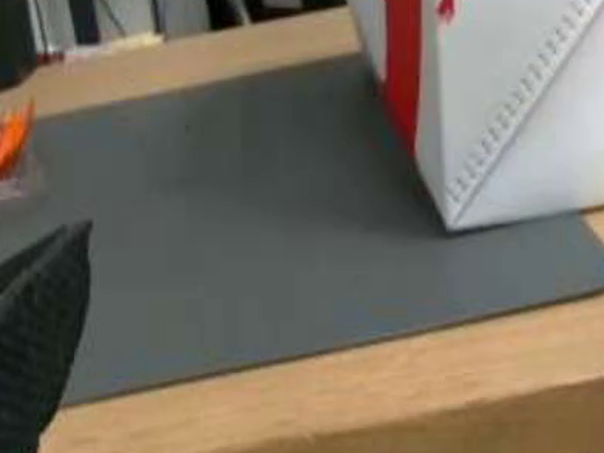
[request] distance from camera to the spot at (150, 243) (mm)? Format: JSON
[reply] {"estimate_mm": 371}
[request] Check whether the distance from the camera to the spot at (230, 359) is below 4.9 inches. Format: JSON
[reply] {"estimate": false}
